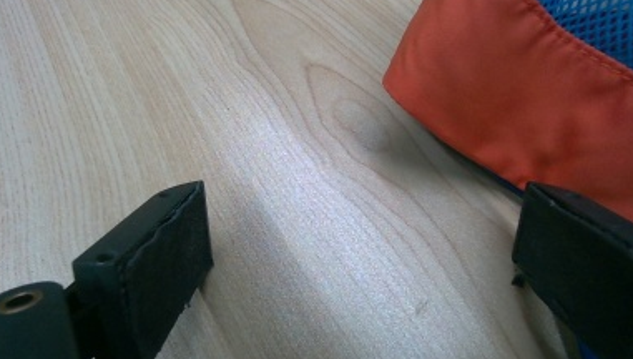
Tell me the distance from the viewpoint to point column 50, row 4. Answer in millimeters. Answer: It's about 156 millimeters away.
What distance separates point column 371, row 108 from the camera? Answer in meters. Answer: It's roughly 0.123 meters from the lens.
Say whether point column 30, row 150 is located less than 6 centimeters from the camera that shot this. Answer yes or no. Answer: no
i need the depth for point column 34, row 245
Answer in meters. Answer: It's about 0.104 meters away.
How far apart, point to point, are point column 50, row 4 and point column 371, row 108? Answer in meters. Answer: Around 0.144 meters.
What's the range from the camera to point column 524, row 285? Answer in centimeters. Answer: Depth: 9.4 centimeters.
